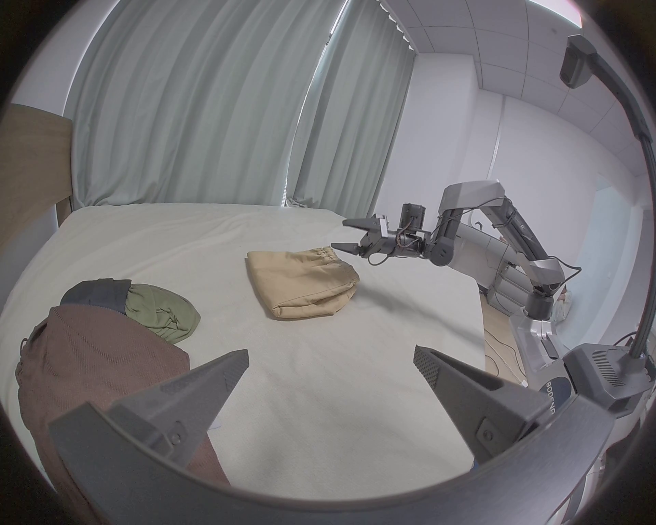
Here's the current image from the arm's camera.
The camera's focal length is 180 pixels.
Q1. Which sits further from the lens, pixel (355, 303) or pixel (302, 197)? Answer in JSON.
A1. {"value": "pixel (302, 197)"}

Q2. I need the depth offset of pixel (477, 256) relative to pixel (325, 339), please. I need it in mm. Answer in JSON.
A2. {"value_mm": 1681}

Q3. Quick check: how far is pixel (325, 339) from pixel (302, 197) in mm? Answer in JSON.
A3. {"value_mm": 1385}

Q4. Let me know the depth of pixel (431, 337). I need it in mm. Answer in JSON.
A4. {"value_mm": 373}

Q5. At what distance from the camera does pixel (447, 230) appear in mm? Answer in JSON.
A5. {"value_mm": 345}

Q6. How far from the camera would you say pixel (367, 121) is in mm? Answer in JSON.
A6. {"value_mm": 1482}

